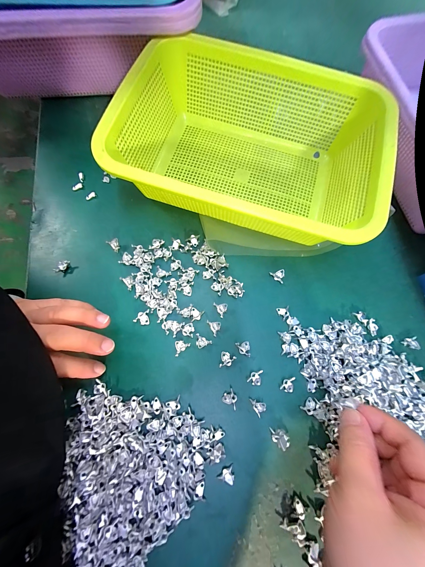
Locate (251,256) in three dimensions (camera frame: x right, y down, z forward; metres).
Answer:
(0.046, -0.032, 0.241)

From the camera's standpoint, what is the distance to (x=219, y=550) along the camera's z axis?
17.3cm

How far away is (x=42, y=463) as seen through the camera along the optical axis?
0.473ft

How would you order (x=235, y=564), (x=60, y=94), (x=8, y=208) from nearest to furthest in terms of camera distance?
1. (x=235, y=564)
2. (x=60, y=94)
3. (x=8, y=208)

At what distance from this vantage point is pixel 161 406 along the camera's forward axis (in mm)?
196

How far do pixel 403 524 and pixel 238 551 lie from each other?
14.5 cm

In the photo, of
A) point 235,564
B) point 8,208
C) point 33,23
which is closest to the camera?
point 235,564

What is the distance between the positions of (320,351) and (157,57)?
14.00 inches

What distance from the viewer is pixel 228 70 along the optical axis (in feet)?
0.771

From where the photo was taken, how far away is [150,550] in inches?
6.58

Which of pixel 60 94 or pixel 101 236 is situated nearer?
pixel 101 236

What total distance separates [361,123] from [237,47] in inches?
6.24

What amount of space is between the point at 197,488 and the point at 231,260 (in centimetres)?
21.8

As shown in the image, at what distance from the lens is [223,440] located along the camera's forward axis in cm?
19.3

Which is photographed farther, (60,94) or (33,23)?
(60,94)

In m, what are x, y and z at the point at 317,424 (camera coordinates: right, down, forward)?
(0.102, 0.137, 0.200)

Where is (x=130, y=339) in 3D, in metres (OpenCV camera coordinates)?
(-0.084, 0.058, 0.213)

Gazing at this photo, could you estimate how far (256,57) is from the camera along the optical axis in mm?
221

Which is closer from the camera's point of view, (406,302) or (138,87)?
(138,87)

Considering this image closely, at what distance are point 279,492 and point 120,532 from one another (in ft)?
0.455

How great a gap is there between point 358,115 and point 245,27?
304mm

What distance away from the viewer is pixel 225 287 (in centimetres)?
22.6

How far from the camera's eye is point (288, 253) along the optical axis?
0.244 metres
